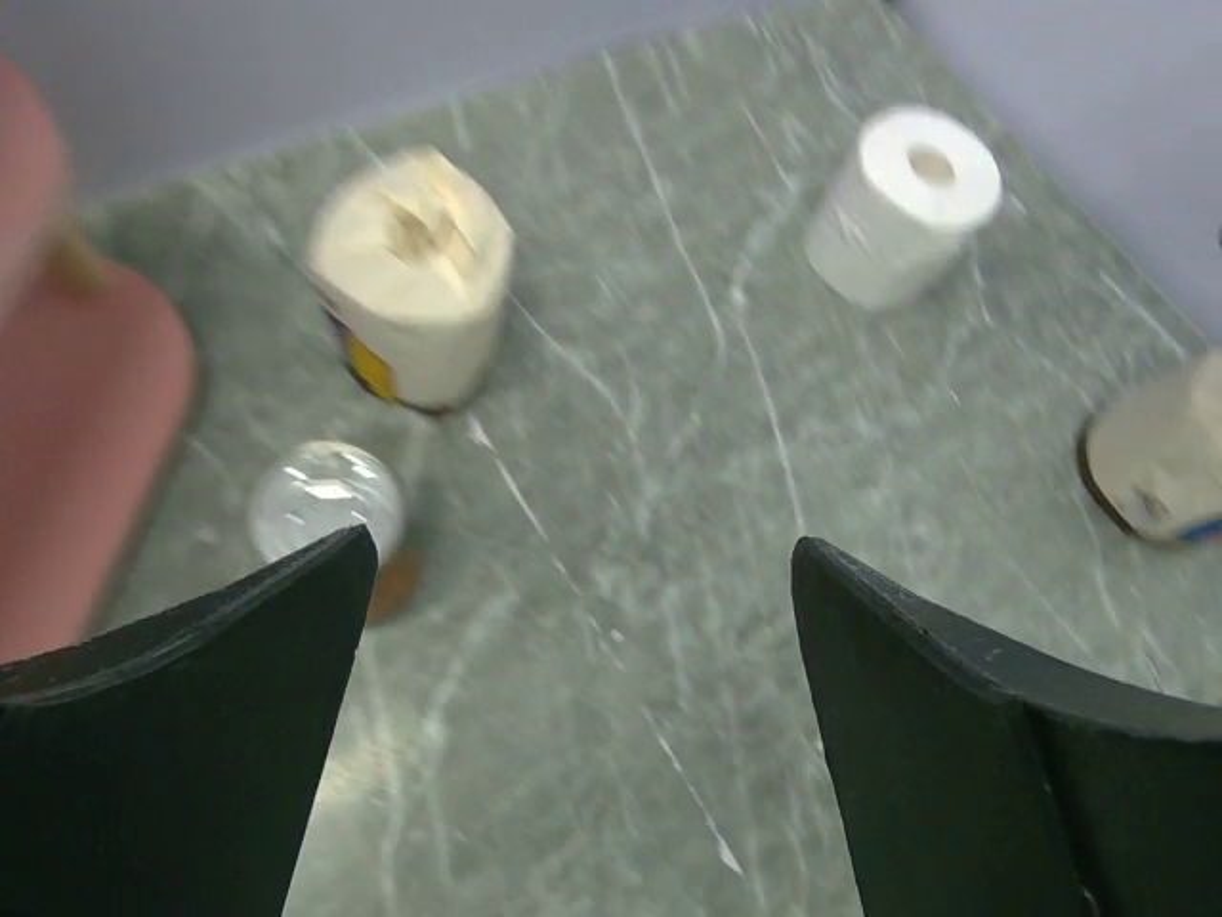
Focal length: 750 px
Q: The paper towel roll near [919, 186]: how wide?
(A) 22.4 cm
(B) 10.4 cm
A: (B) 10.4 cm
